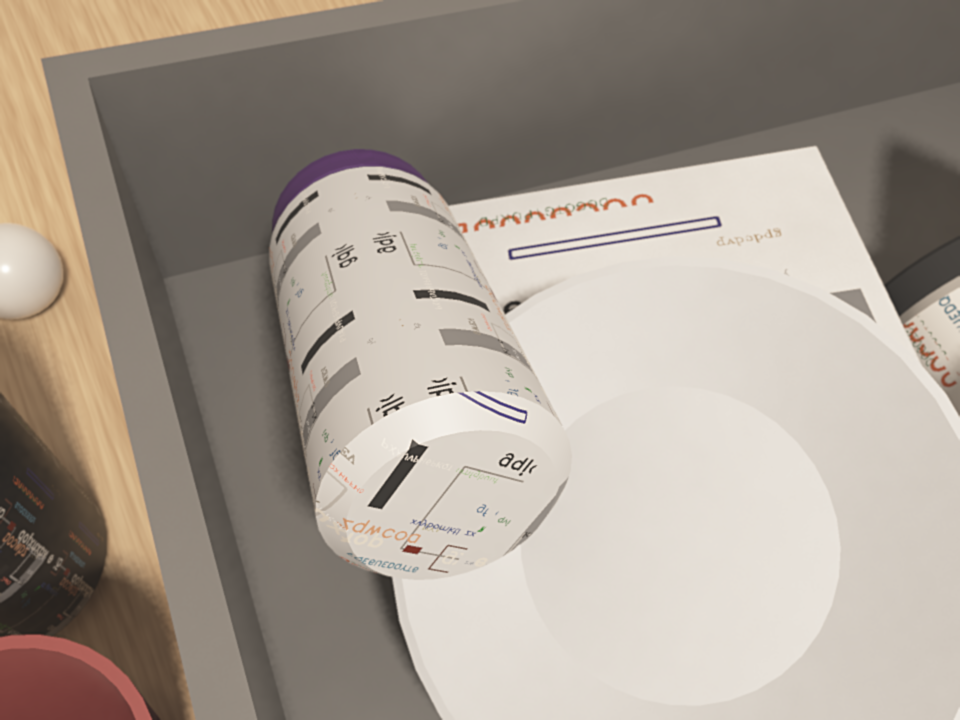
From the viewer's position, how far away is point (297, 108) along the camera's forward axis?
1.056ft

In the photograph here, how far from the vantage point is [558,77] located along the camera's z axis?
364 millimetres

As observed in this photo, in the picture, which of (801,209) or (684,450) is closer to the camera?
(684,450)

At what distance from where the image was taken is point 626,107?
1.315ft

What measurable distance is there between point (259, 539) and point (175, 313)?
11.1cm

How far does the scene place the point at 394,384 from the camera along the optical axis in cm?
18.7

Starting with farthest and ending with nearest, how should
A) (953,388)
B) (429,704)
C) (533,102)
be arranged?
(533,102)
(953,388)
(429,704)

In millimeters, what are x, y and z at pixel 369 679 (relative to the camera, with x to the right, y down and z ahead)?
(-40, 116, 307)

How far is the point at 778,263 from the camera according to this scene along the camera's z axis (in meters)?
0.329

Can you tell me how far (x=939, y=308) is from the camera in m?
0.334

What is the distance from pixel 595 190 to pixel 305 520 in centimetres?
18.4

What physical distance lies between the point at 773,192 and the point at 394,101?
161 mm

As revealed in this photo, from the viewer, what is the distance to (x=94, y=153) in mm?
262

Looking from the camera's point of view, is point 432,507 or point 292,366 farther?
point 292,366

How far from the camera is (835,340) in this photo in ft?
0.817

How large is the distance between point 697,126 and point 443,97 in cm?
15.7

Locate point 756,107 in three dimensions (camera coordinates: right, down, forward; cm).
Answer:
(14.6, -13.3, 44.4)
